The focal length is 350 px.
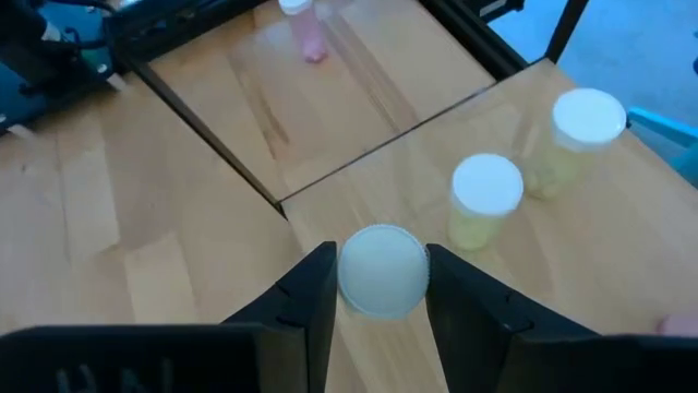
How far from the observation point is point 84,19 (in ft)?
1.25

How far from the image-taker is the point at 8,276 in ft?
0.96

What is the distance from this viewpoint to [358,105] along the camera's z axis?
30.1 centimetres

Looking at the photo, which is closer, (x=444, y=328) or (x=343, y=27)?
(x=444, y=328)

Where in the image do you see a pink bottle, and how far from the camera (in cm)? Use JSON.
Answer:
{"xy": [308, 26], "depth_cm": 30.5}

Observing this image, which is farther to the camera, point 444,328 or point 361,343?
point 361,343

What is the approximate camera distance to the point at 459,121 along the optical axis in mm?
221

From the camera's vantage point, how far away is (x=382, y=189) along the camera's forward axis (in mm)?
212

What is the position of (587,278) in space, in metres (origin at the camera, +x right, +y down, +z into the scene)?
(0.116, 0.039, 0.172)

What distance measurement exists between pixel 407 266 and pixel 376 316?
0.63 inches

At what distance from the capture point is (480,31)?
1.013 feet

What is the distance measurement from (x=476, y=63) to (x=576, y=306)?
0.21m

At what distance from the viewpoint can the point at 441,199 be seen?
0.20 metres

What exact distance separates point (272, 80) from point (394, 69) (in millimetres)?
115

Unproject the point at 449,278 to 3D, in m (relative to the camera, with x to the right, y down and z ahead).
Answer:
(0.023, 0.019, 0.083)

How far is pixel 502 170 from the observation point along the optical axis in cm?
13.7

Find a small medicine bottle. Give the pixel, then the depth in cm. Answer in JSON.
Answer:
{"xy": [381, 271], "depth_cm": 10.0}

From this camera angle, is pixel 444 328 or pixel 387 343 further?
pixel 387 343
